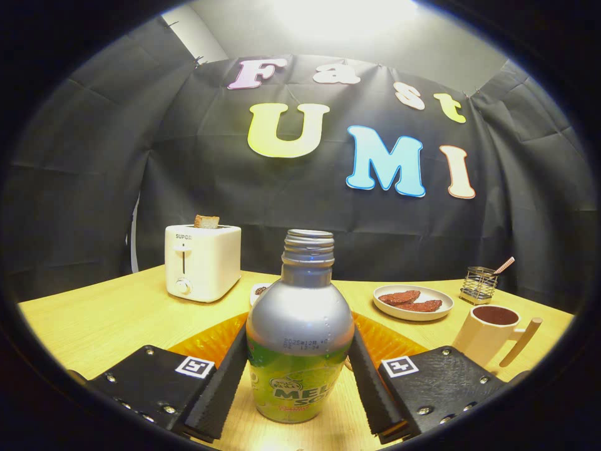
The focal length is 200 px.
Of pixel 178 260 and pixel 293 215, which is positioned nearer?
pixel 178 260

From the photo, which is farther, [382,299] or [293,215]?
[293,215]

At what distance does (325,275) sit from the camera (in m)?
0.105

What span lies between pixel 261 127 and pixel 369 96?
51.6cm

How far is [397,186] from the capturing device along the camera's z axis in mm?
674

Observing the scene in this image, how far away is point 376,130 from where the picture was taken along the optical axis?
0.692 meters

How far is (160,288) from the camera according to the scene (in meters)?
0.351

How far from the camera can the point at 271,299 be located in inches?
3.99

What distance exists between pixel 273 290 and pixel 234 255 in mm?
358

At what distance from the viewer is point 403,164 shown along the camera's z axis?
681 millimetres

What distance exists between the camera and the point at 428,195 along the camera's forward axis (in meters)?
0.679

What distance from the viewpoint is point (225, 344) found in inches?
3.52

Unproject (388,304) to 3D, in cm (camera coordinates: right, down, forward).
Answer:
(17.1, 17.5, 34.6)

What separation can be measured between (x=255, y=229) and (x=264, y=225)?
32 millimetres

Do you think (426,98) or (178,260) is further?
(426,98)

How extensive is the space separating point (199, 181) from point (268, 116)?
38.3cm

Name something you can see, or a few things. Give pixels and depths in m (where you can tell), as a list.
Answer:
- wire basket [479, 285]
- orange coaster [213, 341]: 0.090 m
- light wooden table [106, 319]
- cup [489, 335]
- white toaster [201, 262]: 0.319 m
- plate [412, 304]

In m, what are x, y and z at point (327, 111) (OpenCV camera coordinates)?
(0.107, -0.520, 0.690)
